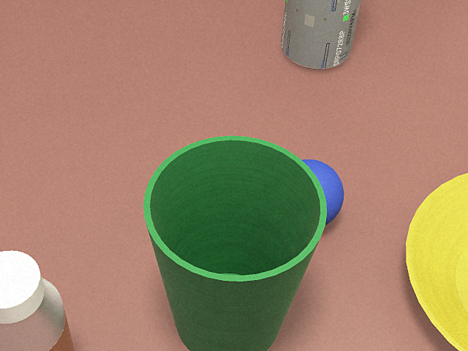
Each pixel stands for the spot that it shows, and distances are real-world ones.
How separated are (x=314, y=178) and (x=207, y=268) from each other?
10.7 centimetres

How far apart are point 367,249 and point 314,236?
0.13 metres

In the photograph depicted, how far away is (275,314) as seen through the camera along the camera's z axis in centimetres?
38.6

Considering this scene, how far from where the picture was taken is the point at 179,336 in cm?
43.5

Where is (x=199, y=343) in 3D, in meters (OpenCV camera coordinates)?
(-0.018, 0.087, 0.409)

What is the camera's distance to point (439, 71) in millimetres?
586

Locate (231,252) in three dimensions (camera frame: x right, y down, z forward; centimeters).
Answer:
(-0.1, 4.4, 44.7)

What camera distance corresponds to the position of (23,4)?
0.62 m

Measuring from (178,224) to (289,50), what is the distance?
21.5 cm

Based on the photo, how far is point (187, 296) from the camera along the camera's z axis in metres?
0.37

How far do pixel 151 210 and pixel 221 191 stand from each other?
6.0 centimetres

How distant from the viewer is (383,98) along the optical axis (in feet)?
1.85

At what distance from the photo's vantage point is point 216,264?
0.45 metres

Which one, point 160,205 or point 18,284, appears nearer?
point 18,284

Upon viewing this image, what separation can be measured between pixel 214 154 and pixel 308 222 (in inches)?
2.29

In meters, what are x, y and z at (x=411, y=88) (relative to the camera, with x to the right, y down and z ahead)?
(0.129, -0.064, 0.573)

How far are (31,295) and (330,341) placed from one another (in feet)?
0.58

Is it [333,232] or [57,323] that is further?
[333,232]

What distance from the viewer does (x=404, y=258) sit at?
476mm

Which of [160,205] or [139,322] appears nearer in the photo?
[160,205]

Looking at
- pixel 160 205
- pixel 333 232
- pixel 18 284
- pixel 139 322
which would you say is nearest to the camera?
pixel 18 284

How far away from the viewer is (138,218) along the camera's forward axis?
48.8 cm

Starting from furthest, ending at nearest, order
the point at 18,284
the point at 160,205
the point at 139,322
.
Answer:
the point at 139,322
the point at 160,205
the point at 18,284
